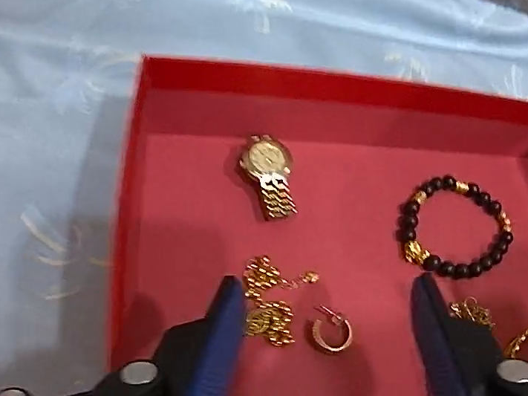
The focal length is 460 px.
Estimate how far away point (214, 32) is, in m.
0.250
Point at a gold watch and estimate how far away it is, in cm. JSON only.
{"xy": [265, 160], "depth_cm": 20.2}
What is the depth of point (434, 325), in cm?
9.5
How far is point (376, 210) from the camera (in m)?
0.221
